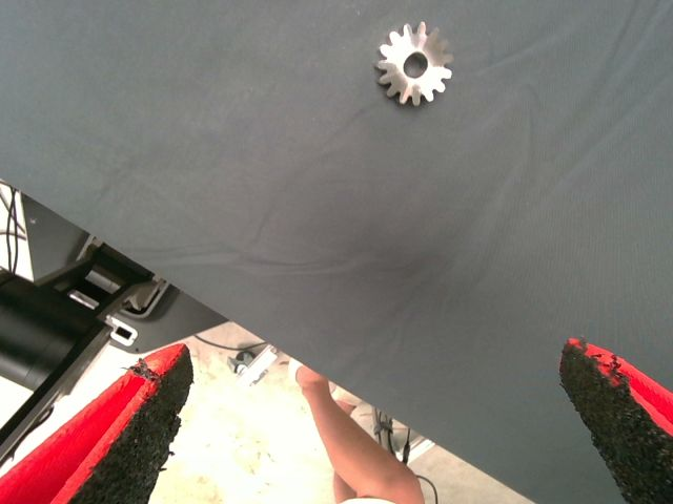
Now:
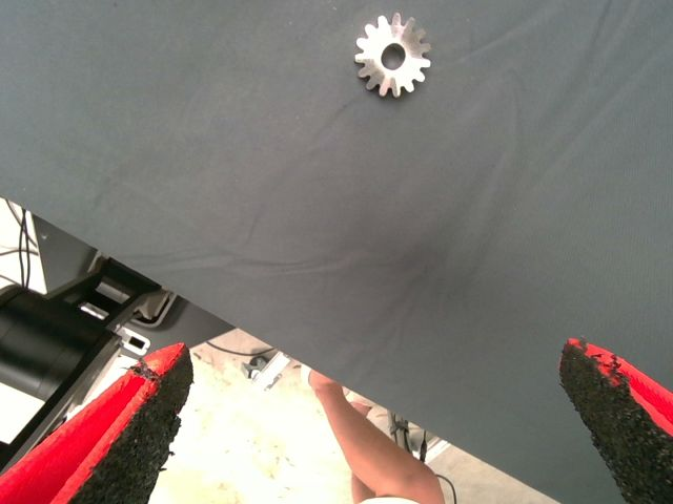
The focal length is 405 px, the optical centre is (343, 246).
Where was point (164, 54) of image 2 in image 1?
[183, 47]
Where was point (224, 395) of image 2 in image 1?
[208, 388]
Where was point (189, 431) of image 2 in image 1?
hidden
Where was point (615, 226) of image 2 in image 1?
[617, 242]
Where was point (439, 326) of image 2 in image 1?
[439, 332]
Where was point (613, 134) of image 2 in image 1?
[621, 154]
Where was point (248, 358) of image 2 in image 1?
[235, 353]
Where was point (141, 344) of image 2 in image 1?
[128, 335]
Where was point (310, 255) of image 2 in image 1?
[317, 257]
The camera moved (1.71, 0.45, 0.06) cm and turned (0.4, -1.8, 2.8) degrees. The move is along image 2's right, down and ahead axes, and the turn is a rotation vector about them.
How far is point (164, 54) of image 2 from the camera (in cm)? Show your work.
Same point in image 1: (183, 47)
Lens distortion: small
Without the rotation = (183, 47) rotated by (-0.4, 1.8, -2.8) degrees = (189, 60)
Shift in x = 189 − 164 = 25 px
Pixels from centre = 189 − 343 = -154 px
Depth = (focal length × move right − pixels from centre × move ahead) / shift = (405 × 1.71 − (-154) × 0.06) / 25 = (692.55 − (-9.24)) / 25 = 701.79 / 25 = 28.1 cm
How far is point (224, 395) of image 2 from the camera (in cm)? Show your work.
Same point in image 1: (208, 388)
Lens distortion: small
Without the rotation = (208, 388) rotated by (-0.4, 1.8, -2.8) degrees = (229, 396)
Shift in x = 229 − 224 = 5 px, too small to triangulate
Depth by eye ≈ 140.3 cm
